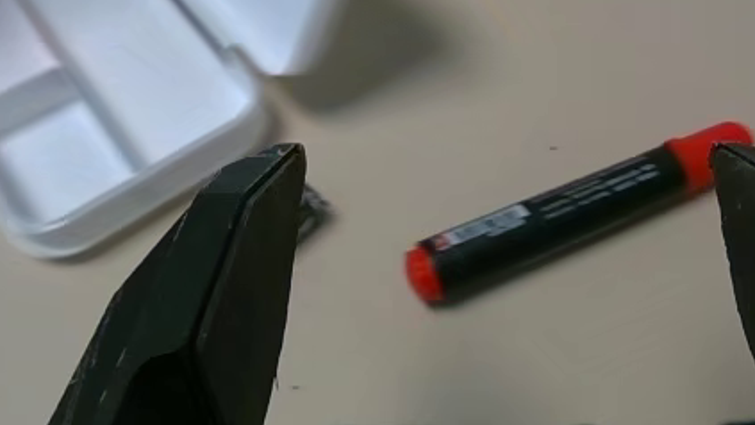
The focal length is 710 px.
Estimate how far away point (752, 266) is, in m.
0.10
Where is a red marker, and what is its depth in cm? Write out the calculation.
Location: (563, 208)
Opposite edges: (568, 183), (593, 240)
Apparent span = √((593 − 568)² + (240 − 183)²) = 62 px
Physical span ≈ 1.9 cm
Distance = focal length × physical span ÷ apparent span = 710 × 1.9 ÷ 62 = 21.8 cm
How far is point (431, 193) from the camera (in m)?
0.23
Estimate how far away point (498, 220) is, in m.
0.20
